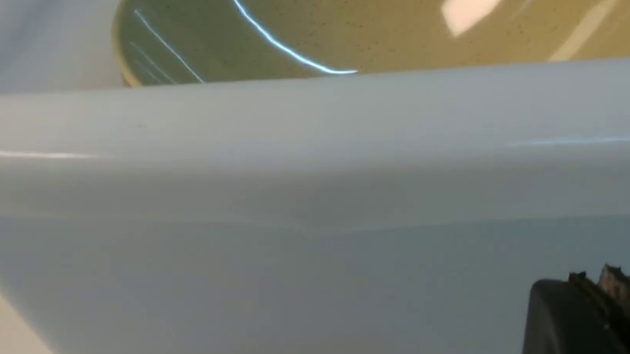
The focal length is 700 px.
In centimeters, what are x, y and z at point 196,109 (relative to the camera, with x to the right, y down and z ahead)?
(-2.5, -1.4, 14.5)

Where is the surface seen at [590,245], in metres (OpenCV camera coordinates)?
(0.068, 0.017, 0.172)

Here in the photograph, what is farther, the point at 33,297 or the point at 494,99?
the point at 33,297

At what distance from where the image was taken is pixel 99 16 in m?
0.317

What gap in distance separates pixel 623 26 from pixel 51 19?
0.736ft

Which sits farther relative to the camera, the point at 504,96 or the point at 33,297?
the point at 33,297

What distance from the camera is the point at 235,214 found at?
14.0cm

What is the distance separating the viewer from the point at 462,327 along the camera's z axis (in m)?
0.206

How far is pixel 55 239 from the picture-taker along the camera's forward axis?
0.185 metres

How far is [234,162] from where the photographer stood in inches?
5.31

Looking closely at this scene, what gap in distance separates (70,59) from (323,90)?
0.176 m

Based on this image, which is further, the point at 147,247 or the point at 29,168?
the point at 147,247

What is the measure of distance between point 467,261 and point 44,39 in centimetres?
18.2

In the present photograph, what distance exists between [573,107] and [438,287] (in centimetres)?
7.3

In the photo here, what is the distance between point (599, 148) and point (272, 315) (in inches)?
4.43

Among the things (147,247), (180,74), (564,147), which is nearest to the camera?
(564,147)

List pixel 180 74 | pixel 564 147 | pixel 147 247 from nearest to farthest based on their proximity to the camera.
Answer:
1. pixel 564 147
2. pixel 147 247
3. pixel 180 74

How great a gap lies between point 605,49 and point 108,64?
215 mm

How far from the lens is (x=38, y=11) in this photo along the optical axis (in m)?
0.264

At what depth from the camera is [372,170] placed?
133mm

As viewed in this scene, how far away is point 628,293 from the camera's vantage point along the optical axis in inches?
4.23

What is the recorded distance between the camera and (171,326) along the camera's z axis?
217 mm

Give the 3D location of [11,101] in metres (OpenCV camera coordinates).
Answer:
(-0.066, -0.016, 0.153)
